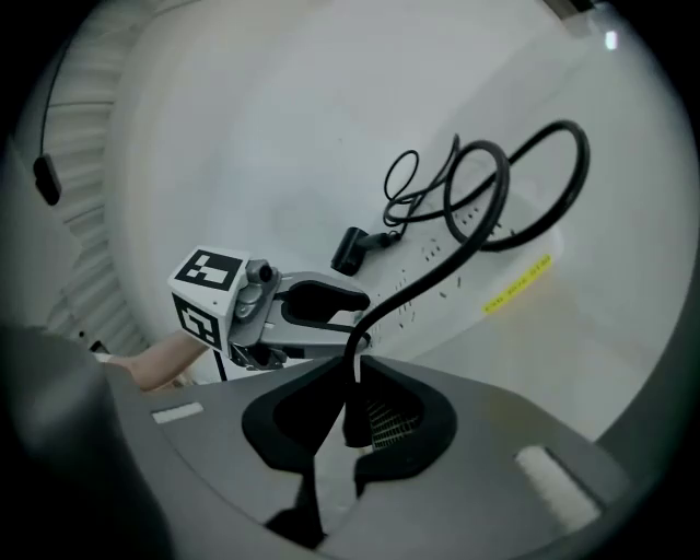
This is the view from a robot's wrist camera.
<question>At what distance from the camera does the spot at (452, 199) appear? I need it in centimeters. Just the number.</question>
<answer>17.9</answer>
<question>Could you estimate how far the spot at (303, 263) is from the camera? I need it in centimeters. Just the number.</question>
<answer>57.0</answer>
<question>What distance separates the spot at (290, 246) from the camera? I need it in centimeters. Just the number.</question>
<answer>54.3</answer>
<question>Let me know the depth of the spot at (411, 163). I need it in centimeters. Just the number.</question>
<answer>40.7</answer>
